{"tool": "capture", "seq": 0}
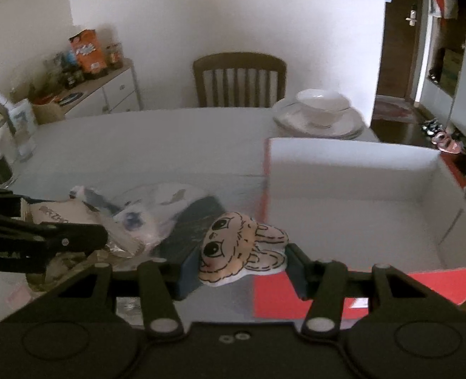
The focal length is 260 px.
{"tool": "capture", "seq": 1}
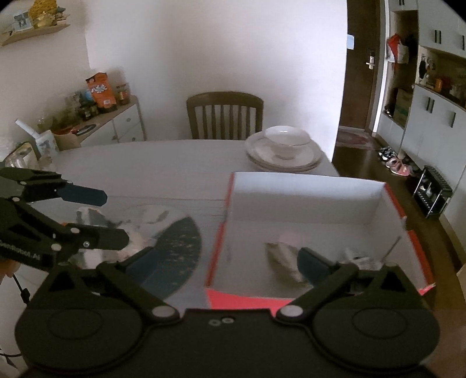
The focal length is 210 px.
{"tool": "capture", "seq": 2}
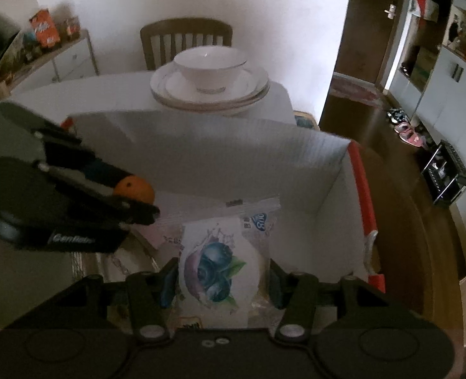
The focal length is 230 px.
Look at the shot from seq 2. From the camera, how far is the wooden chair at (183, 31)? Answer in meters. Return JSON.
{"value_m": 0.890}
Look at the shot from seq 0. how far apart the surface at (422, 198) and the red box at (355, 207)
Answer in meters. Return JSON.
{"value_m": 0.129}
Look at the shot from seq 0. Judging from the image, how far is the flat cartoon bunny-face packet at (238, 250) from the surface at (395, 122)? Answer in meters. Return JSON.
{"value_m": 2.652}
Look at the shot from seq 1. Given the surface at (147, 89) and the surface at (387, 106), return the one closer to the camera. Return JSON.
{"value": "surface at (147, 89)"}
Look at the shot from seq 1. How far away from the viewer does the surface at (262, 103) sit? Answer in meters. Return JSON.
{"value_m": 1.058}
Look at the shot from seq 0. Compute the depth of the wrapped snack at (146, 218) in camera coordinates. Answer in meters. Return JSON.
{"value_m": 0.342}
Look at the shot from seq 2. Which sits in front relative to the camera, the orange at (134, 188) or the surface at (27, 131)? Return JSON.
{"value": "surface at (27, 131)"}
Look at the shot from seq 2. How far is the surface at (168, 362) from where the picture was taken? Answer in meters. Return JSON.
{"value_m": 0.040}
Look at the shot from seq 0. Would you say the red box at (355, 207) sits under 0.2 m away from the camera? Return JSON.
{"value": false}
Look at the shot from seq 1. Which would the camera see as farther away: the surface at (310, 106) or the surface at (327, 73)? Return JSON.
{"value": "surface at (310, 106)"}
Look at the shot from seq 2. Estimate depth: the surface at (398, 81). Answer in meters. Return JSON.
{"value_m": 1.956}
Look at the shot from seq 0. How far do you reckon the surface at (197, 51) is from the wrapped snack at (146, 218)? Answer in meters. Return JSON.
{"value_m": 1.103}
